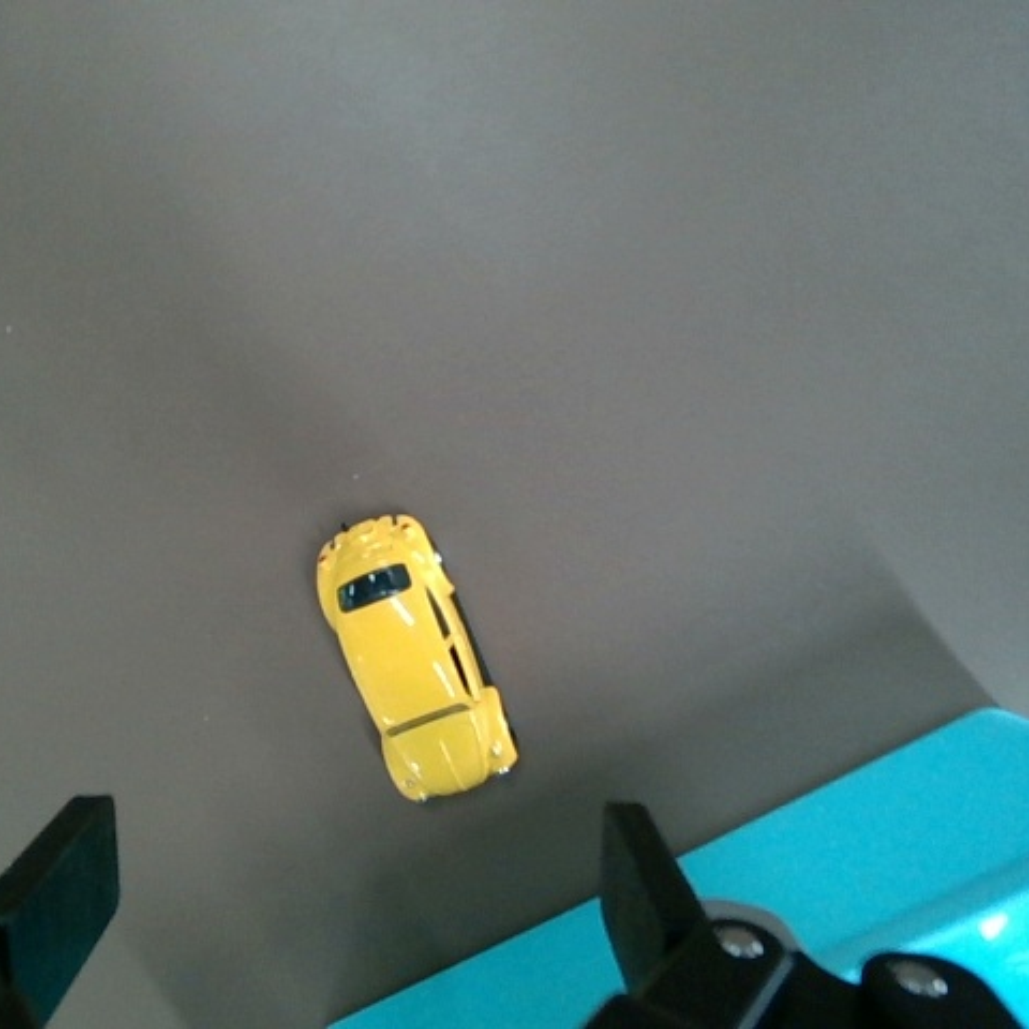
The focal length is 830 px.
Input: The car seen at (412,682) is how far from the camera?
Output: roughly 28.7 centimeters
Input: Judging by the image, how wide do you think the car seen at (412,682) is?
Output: roughly 4.5 centimeters
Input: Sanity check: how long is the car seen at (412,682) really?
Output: roughly 10.4 centimeters
